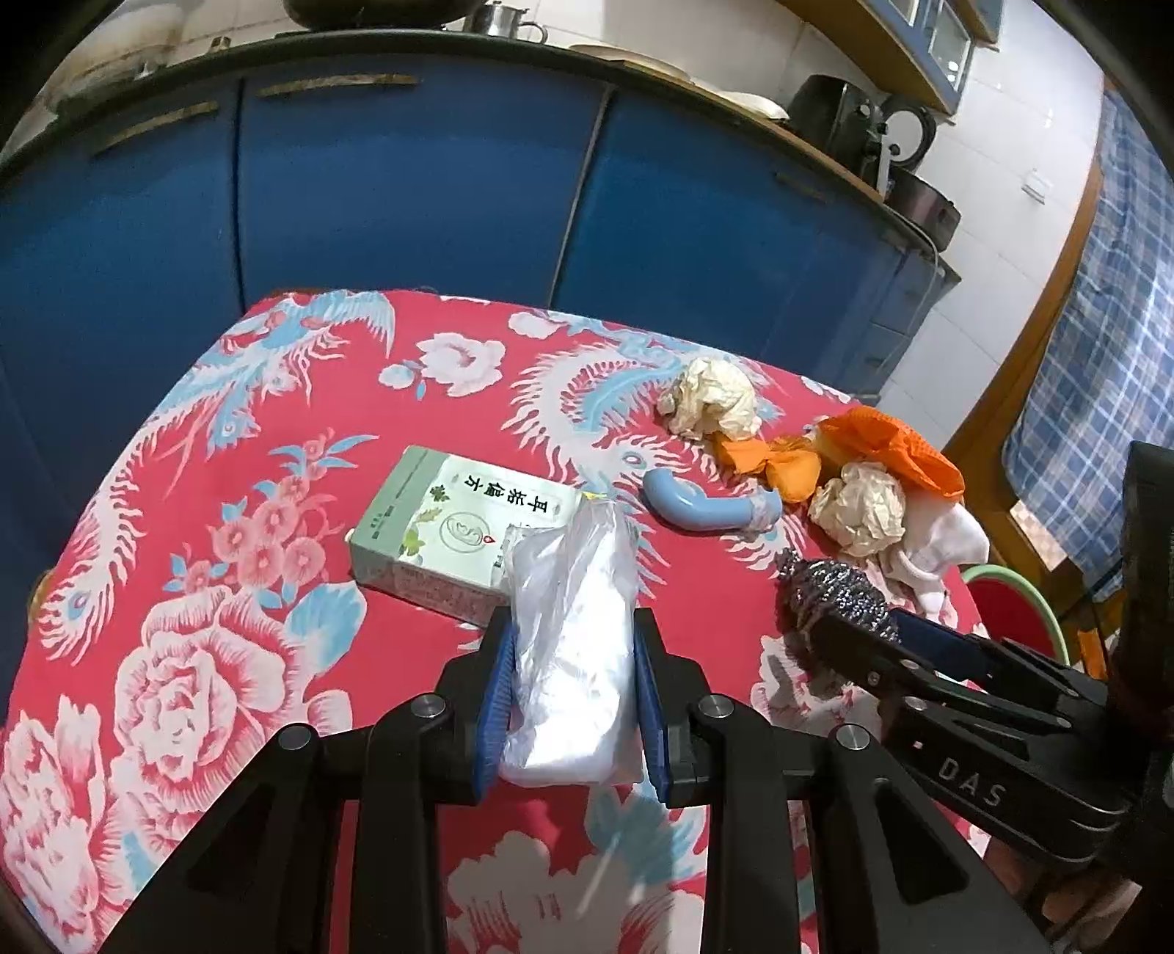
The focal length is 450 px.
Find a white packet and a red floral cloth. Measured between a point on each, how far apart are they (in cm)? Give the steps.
White packet: pixel (572, 581), depth ≈ 10.8 cm
Red floral cloth: pixel (205, 617), depth ≈ 12.9 cm
Gap in the image plane ≈ 14.6 cm
Depth gap = 12.9 - 10.8 = 2.1 cm
Distance = √(gap in the image plane² + depth gap²) = √(14.6² + 2.1²) = 14.8 cm
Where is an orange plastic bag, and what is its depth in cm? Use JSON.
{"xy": [866, 432], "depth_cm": 21.0}
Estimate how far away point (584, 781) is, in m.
0.09
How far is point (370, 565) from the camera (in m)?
0.15
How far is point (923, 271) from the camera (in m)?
0.82
